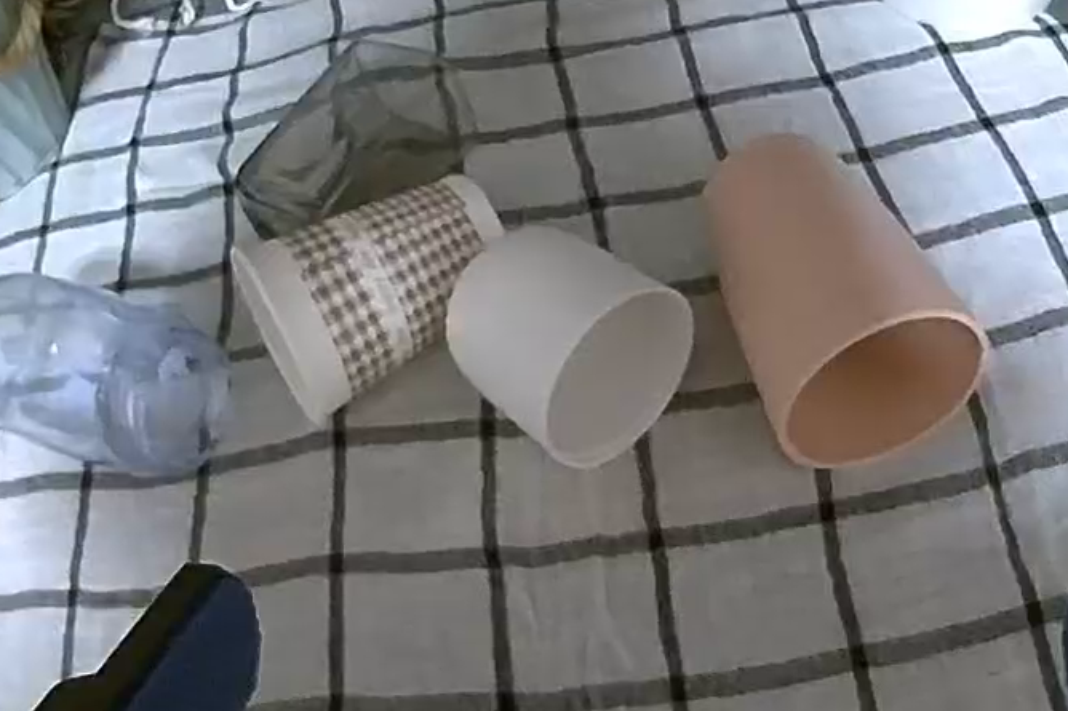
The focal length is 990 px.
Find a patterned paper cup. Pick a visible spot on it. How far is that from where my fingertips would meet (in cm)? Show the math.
Where the fingertips would meet: at (666, 560), depth ≈ 12.9 cm
Patterned paper cup: at (346, 296), depth ≈ 32.9 cm
Ahead = object depth − fingertip depth = 32.9 − 12.9 = 20.0 cm
Right of the fingertips ≈ -10.9 cm
Down from the fingertips ≈ -3.4 cm
Straight-line distance = √(ahead² + right² + down²) = √(20.0² + (-10.9)² + (-3.4)²) = 23.0 cm
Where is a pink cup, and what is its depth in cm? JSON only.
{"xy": [808, 267], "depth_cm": 31.1}
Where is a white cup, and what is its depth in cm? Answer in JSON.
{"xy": [560, 333], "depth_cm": 30.3}
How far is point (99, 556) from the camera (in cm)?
34.0
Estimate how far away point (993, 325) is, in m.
0.361
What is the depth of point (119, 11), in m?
0.546
